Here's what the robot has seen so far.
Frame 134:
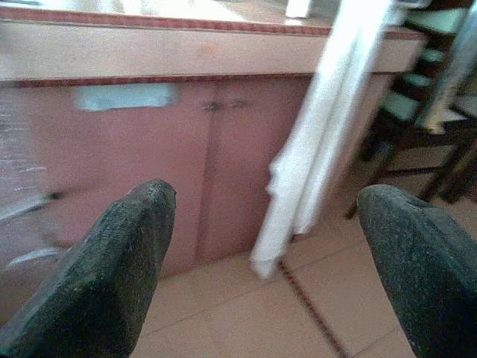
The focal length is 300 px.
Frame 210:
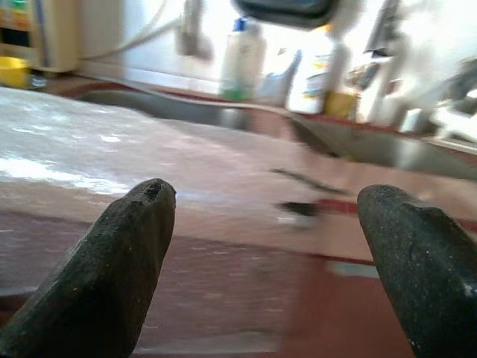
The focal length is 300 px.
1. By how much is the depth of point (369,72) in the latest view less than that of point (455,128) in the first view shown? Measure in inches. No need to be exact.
9 inches
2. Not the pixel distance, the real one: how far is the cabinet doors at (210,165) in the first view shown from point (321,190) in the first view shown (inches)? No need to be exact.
Roughly 11 inches
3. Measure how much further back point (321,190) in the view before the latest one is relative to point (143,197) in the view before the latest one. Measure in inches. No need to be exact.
Roughly 25 inches
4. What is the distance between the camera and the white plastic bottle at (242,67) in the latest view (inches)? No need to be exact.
Roughly 31 inches
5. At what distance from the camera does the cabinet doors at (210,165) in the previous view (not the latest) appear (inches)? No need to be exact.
Roughly 26 inches
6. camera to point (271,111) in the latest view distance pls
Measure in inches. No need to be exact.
Roughly 30 inches
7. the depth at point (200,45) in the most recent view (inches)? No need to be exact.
Roughly 32 inches
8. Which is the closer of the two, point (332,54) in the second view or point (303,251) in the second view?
Point (303,251) in the second view
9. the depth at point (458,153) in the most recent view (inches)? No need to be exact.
Roughly 27 inches
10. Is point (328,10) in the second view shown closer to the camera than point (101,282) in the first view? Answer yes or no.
No
